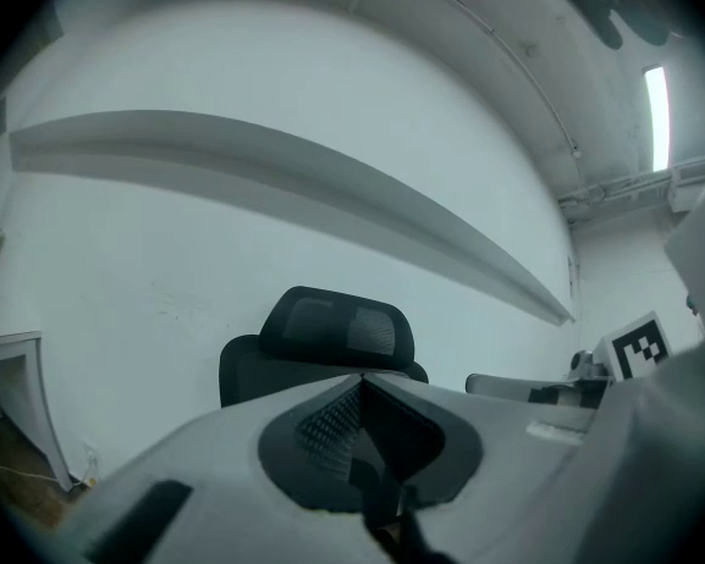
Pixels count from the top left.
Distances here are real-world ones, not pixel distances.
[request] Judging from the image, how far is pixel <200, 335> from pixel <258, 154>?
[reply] Approx. 51.6 cm
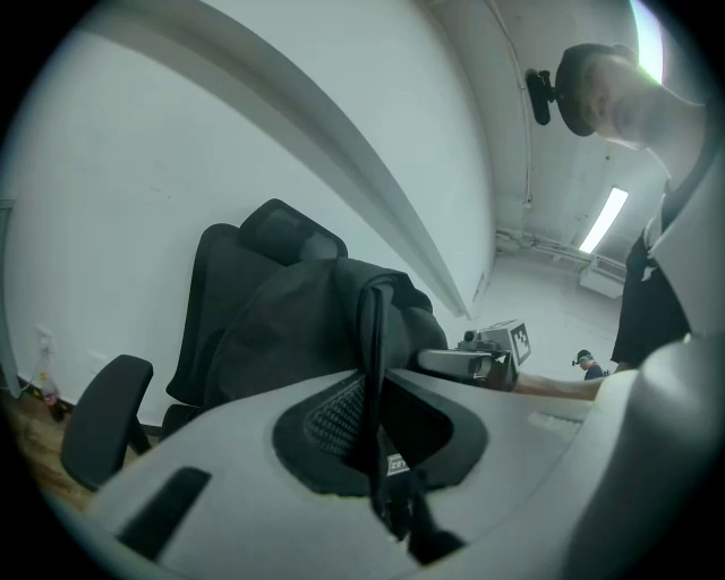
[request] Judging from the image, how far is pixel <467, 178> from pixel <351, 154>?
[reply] Approx. 117.6 cm
